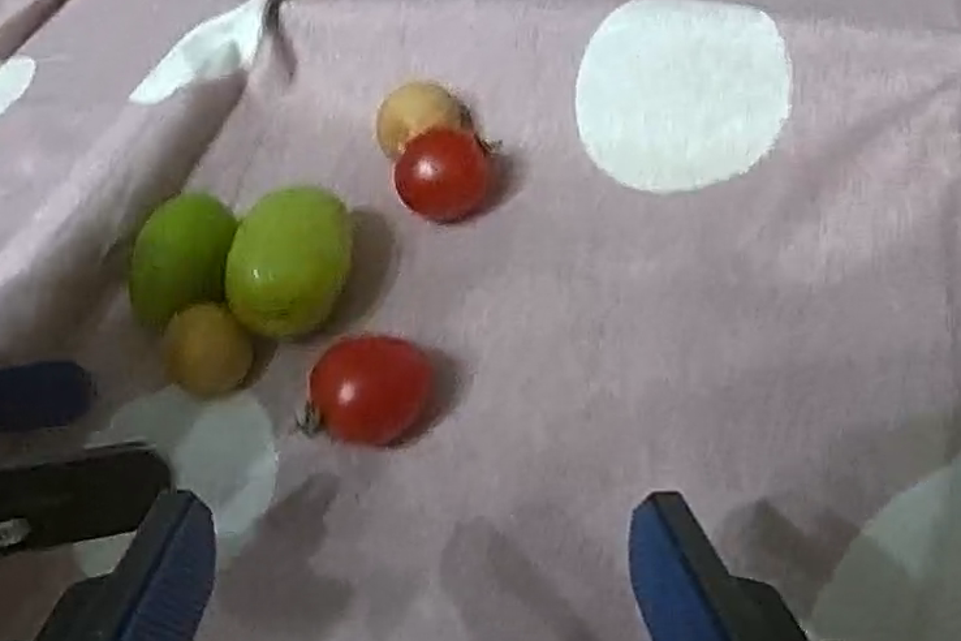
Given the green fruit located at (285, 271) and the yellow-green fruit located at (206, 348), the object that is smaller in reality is the yellow-green fruit.
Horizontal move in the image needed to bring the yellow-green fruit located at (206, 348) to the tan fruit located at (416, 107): right.
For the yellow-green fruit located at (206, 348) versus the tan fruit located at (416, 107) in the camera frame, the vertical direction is down.
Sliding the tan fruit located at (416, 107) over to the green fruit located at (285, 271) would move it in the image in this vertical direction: down.
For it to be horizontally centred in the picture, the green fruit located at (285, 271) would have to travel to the right.
